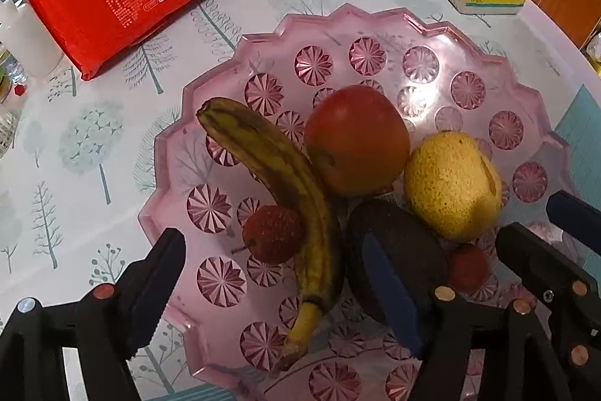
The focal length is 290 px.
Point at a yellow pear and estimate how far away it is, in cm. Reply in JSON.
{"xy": [453, 188], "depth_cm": 12.9}
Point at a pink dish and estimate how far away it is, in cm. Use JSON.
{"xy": [234, 306], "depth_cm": 13.8}
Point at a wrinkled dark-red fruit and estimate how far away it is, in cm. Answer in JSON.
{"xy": [273, 231], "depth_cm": 15.1}
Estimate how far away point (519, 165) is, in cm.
15.5
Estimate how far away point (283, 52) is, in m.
0.19
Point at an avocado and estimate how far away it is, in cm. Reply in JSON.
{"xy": [408, 242], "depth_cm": 13.4}
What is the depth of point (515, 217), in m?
0.15
